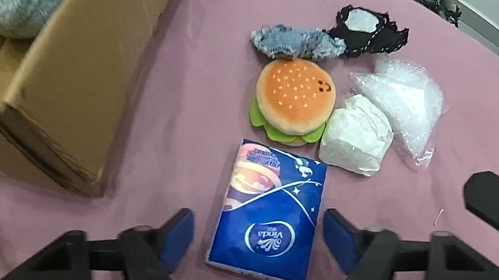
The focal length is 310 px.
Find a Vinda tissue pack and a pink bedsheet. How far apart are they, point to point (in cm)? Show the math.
Vinda tissue pack: at (269, 211), depth ≈ 14.7 cm
Pink bedsheet: at (450, 30), depth ≈ 25.7 cm
Offset in the image plane ≈ 24.1 cm
Depth offset = 25.7 - 14.7 = 11.0 cm
Straight-line distance = sqrt(offset in the image plane^2 + depth offset^2) = sqrt(24.1^2 + 11.0^2) = 26.5 cm
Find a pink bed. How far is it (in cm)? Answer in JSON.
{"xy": [491, 96], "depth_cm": 23.0}
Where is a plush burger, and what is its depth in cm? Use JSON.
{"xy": [294, 100], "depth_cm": 16.8}
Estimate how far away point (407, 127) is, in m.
0.186
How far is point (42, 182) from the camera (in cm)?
12.7
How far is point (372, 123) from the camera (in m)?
0.174
